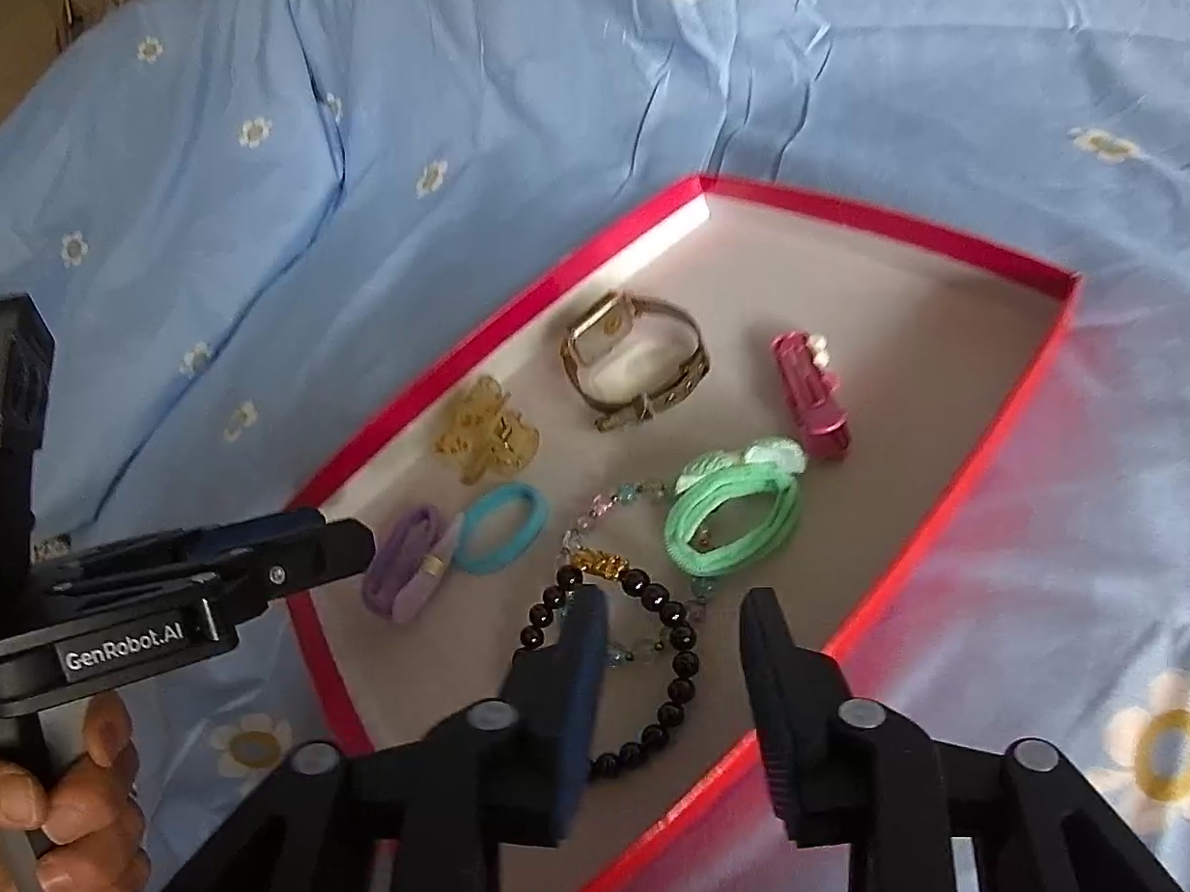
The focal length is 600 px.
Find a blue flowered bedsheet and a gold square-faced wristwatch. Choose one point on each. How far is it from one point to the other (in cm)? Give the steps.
Blue flowered bedsheet: pixel (1089, 28), depth ≈ 24.0 cm
Gold square-faced wristwatch: pixel (606, 324), depth ≈ 25.4 cm
Difference across the image ≈ 37.9 cm
Depth difference = 25.4 - 24.0 = 1.4 cm
Straight-line distance = √(difference across the image² + depth difference²) = √(37.9² + 1.4²) = 37.9 cm
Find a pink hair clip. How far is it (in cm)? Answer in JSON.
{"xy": [799, 355], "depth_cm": 21.4}
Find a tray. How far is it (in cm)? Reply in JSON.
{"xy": [944, 328], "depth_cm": 21.0}
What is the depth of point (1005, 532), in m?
0.154
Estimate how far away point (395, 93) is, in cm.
55.1
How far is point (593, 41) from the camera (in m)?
0.414
